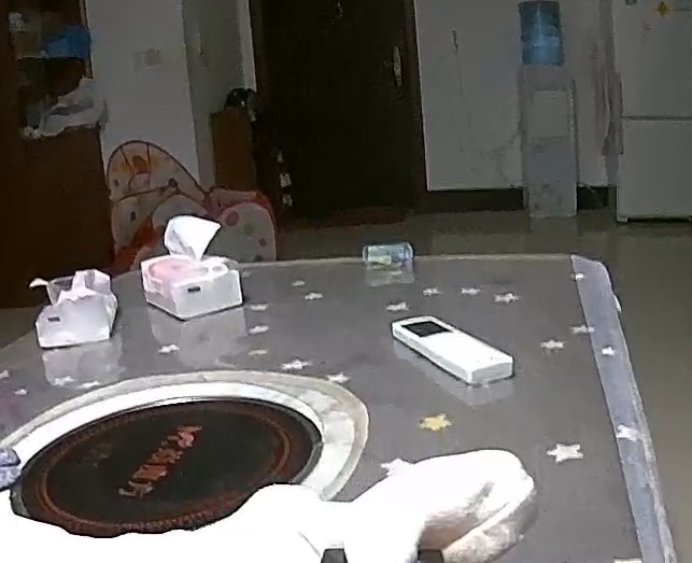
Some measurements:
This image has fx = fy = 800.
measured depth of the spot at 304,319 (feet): 2.9
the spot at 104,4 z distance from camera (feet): 13.9
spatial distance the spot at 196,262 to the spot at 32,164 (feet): 11.0
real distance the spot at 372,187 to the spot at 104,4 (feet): 6.7
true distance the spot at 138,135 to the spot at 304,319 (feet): 12.4
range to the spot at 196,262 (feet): 3.1
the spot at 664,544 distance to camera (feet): 1.3
